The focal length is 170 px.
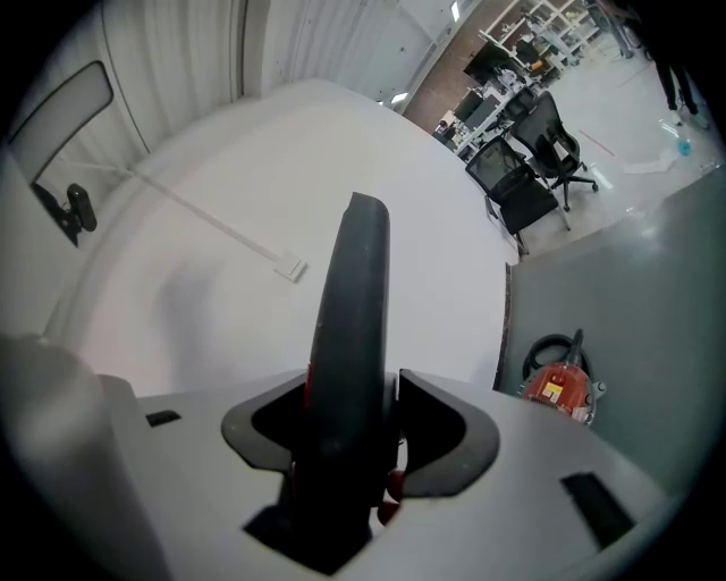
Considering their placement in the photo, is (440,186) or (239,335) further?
(440,186)

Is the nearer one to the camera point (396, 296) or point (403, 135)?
point (396, 296)

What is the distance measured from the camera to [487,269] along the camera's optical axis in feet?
3.35

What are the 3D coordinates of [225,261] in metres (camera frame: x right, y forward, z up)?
(-0.496, 0.519, 0.096)

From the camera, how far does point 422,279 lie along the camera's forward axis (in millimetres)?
786

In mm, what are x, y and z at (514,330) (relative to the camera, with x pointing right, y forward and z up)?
(1041, 931, -292)

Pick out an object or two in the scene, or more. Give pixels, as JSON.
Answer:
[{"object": "red vacuum", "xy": [559, 387]}]

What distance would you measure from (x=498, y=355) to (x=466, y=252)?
26.95 inches

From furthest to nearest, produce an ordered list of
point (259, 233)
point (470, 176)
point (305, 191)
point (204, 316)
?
point (470, 176) > point (305, 191) > point (259, 233) > point (204, 316)

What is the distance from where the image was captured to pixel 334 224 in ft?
2.31

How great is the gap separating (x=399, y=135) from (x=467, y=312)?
1471 mm

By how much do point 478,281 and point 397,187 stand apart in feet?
2.46

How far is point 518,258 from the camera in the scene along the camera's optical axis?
1.31m

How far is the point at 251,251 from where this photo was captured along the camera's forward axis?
22.12 inches

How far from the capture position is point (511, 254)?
1246mm

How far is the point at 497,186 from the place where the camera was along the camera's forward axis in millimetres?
1282

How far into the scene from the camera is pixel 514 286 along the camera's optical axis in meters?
1.08

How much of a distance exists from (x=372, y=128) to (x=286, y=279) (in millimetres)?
1339
